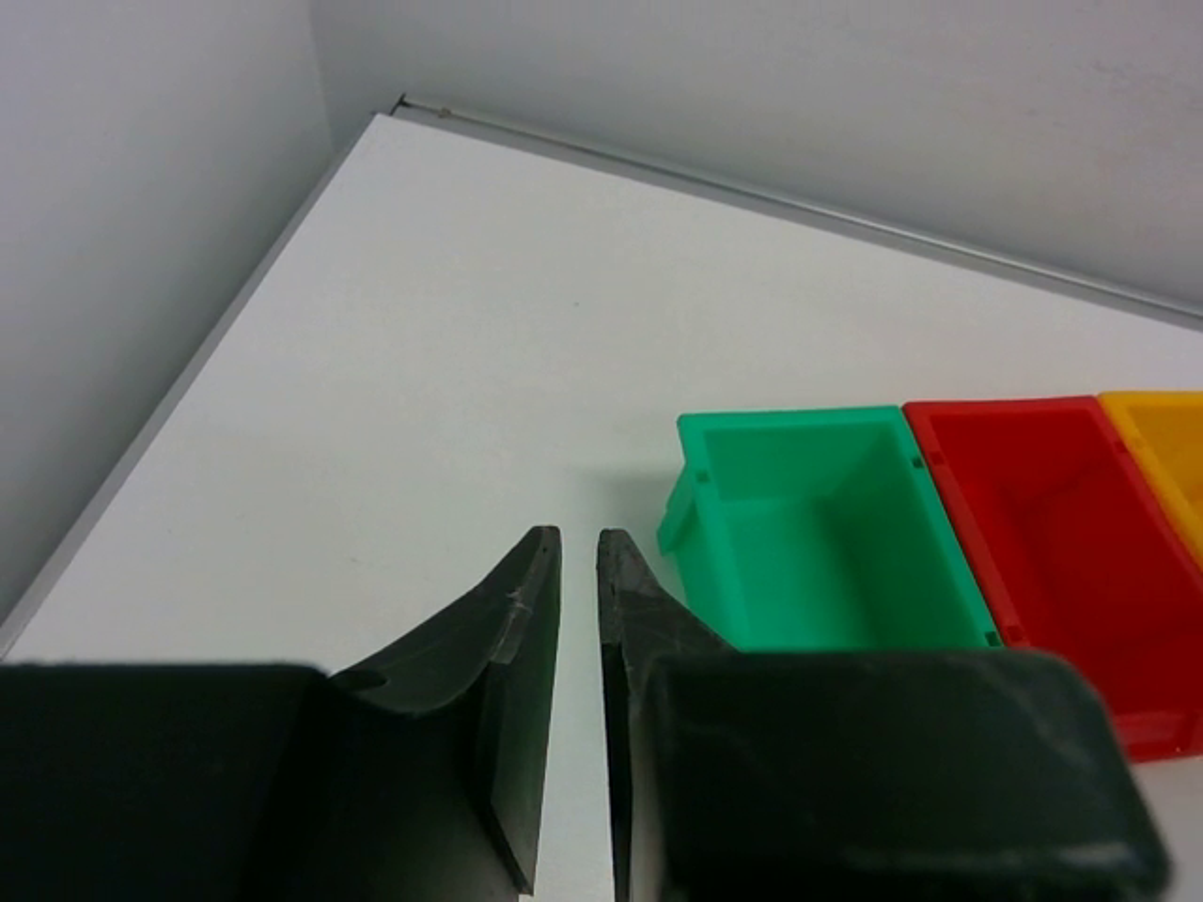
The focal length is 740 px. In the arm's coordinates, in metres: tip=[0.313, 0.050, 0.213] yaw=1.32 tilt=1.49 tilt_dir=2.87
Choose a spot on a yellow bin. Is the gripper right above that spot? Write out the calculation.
Yellow bin: at (1158, 423)
Spot straight below the gripper: (527, 769)
Gap right in the image ≈ 0.345 m
Gap up in the image ≈ 0.178 m
Image right, in the arm's axes = (cos(yaw), sin(yaw)) = (cos(1.32), sin(1.32)) = (0.248, 0.969)
Image up, in the arm's axes = (-sin(yaw), cos(yaw)) = (-0.969, 0.248)
Move = gap right × image right + gap up × image up = 0.345 × (0.248, 0.969) + 0.178 × (-0.969, 0.248) = (-0.087, 0.378) m
Target = tip + move = (0.313, 0.050) + (-0.087, 0.378) = (0.226, 0.428) m
Length of the move = √((-0.087)² + 0.378²) = 0.388 m
Lined up (within 0.02 m)? 0.388 ≥ 0.02, so no
